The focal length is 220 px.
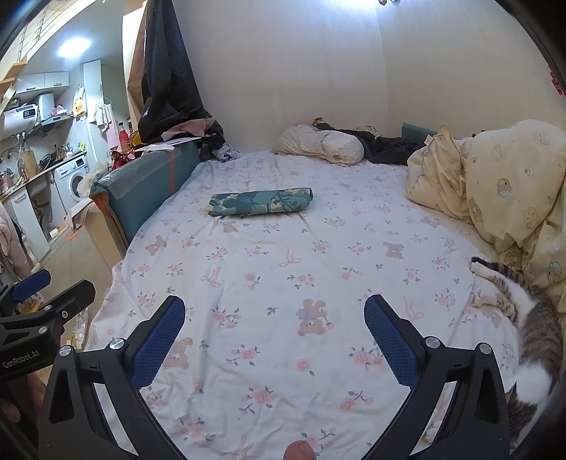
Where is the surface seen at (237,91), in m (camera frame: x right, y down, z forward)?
(-0.266, -0.994, 1.259)

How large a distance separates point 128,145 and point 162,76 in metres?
0.45

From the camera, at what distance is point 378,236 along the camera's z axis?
0.49m

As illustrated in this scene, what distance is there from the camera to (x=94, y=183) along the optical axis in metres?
0.39

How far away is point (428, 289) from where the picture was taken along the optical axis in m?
0.33

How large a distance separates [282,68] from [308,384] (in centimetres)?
166.9

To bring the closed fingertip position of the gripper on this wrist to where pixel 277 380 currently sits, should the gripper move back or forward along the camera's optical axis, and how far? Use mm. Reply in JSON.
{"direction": "forward", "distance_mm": 119}

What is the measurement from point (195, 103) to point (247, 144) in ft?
1.63

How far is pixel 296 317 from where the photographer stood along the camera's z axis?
338 millimetres

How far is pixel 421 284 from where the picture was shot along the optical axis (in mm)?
347

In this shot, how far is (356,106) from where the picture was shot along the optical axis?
4.544 feet

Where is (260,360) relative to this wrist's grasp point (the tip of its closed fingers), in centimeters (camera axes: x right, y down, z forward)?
(-2.2, 14.5, 14.7)

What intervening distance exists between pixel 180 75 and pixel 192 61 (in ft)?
0.81

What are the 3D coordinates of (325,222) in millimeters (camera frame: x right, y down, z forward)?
(134, -34, 569)

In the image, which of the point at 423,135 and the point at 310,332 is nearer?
the point at 310,332

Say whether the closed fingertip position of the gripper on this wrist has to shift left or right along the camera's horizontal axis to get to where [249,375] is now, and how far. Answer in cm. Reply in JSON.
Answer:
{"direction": "left", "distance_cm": 3.7}

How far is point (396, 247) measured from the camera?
1.481 ft

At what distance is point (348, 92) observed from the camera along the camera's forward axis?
51.98 inches

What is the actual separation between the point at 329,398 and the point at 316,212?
19.12 inches

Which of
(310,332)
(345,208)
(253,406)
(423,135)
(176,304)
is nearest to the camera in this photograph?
(176,304)

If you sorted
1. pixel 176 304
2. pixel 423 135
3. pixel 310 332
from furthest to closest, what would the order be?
pixel 423 135 > pixel 310 332 > pixel 176 304

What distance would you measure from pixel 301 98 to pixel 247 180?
3.006ft

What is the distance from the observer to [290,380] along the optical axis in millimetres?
247

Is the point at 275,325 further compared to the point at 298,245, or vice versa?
the point at 298,245

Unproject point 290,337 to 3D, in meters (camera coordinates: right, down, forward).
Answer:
(0.024, 0.158, 0.307)

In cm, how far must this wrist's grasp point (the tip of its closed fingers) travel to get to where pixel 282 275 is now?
30.1

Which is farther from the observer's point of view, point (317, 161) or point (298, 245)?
point (317, 161)
